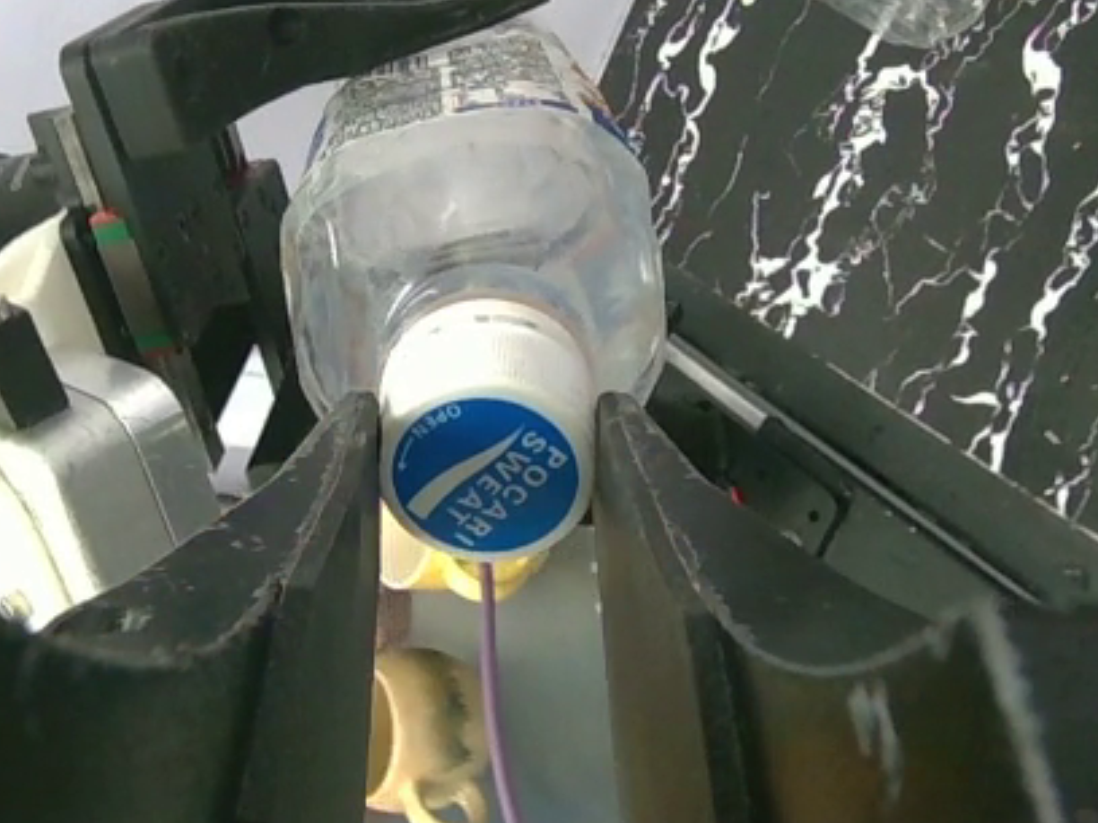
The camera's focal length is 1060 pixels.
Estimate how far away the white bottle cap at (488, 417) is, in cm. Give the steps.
Actual size ≈ 3.5 cm
Opposite edges: (488, 299), (488, 560)
Apparent size = 560 − 299 = 261 px
Depth = focal length × actual size / apparent size = 1060 × 3.5 / 261 = 14.2 cm
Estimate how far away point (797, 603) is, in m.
0.071
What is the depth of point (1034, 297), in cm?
47.8
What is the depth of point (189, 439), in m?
0.152
